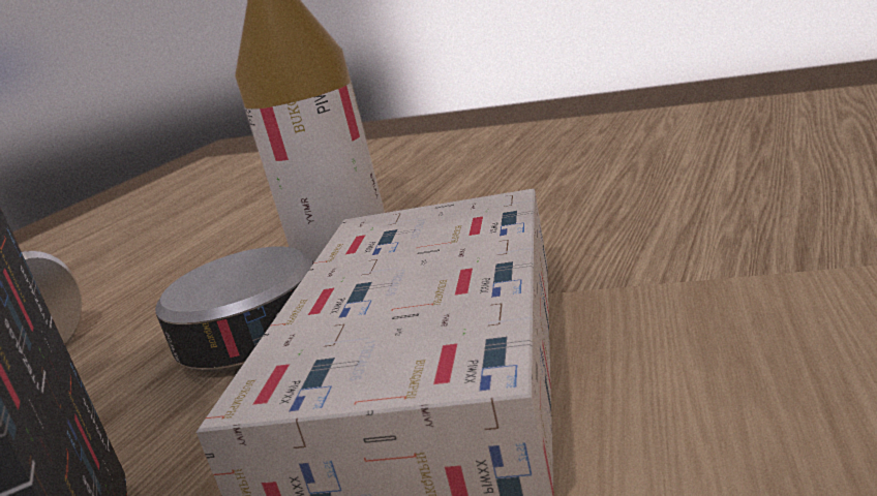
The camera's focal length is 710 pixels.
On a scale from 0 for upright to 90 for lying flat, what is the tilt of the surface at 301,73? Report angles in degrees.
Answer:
0
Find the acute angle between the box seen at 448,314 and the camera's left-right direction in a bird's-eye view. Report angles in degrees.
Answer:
82
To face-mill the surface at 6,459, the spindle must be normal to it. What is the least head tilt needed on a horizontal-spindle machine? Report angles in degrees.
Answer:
0
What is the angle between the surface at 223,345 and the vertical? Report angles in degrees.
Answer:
0
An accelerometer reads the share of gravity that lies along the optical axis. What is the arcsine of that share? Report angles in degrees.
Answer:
21
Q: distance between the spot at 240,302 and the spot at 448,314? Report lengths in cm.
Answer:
13
